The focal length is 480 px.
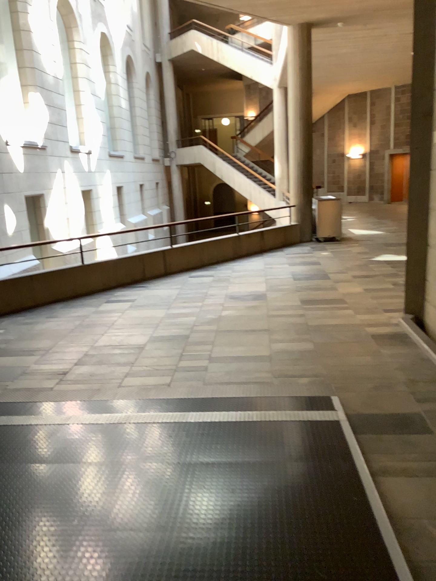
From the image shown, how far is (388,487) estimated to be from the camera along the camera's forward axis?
8.79ft

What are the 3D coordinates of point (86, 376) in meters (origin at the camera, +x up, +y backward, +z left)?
(-0.85, -4.42, 1.20)

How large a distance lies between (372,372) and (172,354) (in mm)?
1956

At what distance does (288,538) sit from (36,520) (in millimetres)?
1257

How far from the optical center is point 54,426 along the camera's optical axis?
3510 mm

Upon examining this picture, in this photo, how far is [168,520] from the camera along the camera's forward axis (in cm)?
238

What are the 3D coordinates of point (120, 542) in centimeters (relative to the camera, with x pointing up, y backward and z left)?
(-120, -223, 45)

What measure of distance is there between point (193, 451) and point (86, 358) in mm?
2212

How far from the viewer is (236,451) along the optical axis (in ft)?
9.84

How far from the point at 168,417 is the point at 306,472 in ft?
3.90

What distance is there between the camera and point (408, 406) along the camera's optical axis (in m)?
3.57

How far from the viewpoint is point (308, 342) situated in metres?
4.92

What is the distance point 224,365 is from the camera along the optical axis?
14.8 feet

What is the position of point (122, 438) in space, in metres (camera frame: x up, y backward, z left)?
(-1.05, -3.27, 0.64)

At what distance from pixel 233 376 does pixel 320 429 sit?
1.16 meters

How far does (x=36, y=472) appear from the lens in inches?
114

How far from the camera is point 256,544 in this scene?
7.14 ft
